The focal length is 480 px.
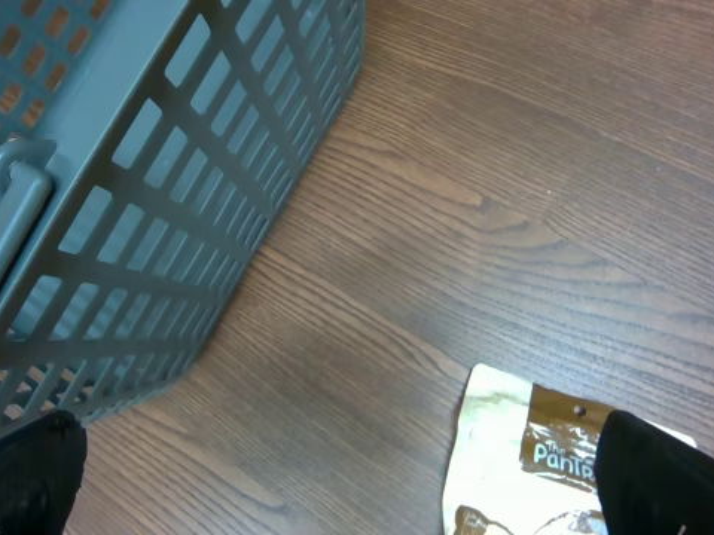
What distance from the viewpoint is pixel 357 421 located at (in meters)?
0.37

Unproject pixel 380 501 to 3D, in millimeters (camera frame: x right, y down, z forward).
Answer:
(17, 173, 357)

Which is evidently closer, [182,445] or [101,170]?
[101,170]

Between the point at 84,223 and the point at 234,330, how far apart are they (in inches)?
9.03

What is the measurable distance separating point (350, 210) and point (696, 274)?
0.26m

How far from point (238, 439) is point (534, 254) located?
271 mm

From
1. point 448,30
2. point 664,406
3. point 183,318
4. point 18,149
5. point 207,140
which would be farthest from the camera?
point 448,30

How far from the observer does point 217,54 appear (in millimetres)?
188

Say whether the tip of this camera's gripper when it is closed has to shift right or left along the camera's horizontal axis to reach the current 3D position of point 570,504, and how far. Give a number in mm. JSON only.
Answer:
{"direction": "right", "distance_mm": 144}

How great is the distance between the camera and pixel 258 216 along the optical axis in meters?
0.33

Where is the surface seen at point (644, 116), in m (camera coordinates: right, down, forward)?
(0.224, -0.118, 0.387)

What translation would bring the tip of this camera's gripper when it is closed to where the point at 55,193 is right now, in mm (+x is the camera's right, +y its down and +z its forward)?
(-81, -55, 39)

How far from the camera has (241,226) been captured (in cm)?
30.9

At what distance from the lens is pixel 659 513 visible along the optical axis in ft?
0.25

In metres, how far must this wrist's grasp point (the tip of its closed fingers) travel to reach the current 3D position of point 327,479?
0.30

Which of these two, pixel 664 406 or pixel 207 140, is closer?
pixel 207 140

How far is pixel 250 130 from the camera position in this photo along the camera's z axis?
0.25 metres

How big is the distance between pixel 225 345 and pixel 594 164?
1.068 feet

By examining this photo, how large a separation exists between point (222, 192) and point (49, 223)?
12.5 centimetres

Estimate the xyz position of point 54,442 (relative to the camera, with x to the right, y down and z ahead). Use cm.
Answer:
(-5.3, 3.1, 8.2)

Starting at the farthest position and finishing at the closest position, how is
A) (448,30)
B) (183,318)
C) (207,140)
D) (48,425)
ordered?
(448,30)
(183,318)
(207,140)
(48,425)

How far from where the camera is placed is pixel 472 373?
1.190 ft

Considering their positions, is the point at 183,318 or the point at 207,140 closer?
the point at 207,140

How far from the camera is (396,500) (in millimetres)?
356

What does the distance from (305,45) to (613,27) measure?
28.9 cm

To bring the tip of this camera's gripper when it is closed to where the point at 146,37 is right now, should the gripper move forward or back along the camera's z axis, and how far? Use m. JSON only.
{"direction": "forward", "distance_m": 0.044}

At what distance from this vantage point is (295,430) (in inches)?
14.70
